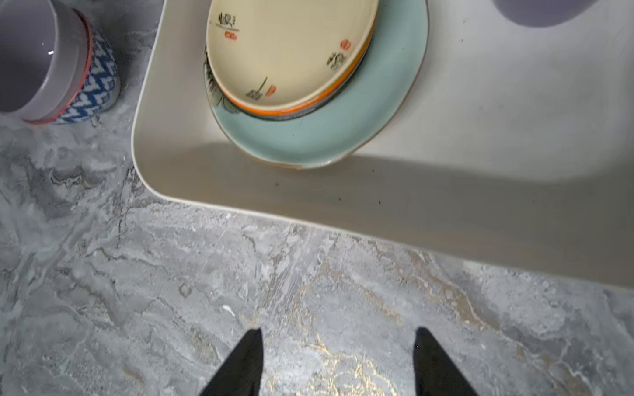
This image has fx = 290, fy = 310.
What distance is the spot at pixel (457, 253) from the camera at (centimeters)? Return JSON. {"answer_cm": 16}
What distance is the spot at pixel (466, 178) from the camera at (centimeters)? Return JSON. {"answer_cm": 22}
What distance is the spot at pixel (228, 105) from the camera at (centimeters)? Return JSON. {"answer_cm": 27}
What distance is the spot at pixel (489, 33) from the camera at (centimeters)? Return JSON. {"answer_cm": 22}
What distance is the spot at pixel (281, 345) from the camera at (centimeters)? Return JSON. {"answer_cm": 26}
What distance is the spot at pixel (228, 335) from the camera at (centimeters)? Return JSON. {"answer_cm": 27}
